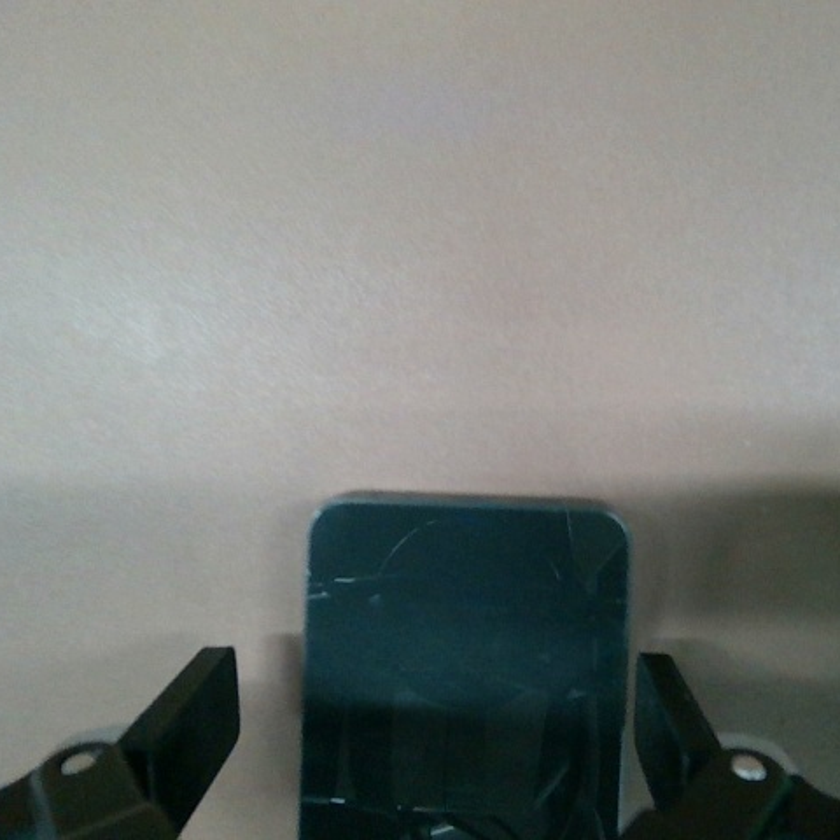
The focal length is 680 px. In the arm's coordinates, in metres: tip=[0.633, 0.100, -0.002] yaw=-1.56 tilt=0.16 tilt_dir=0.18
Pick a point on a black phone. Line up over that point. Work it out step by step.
Black phone: pixel (469, 595)
Spot straight below the gripper: (442, 669)
Gap right in the image: about 0.007 m
Gap up in the image: about 0.020 m
Image right, in the arm's axes = (cos(yaw), sin(yaw)) = (cos(-1.56), sin(-1.56)) = (0.011, -1.000)
Image up, in the arm's axes = (-sin(yaw), cos(yaw)) = (1.000, 0.011)
Move = gap right * image right + gap up * image up = 0.007 * (0.011, -1.000) + 0.020 * (1.000, 0.011) = (0.020, -0.007) m
Goal = tip + move = (0.633, 0.100) + (0.020, -0.007) = (0.653, 0.093) m
Length of the move = sqrt(0.020^2 + (-0.007)^2) = 0.021 m
Lined up before the move (within 0.02 m)? 0.021 >= 0.02, so no
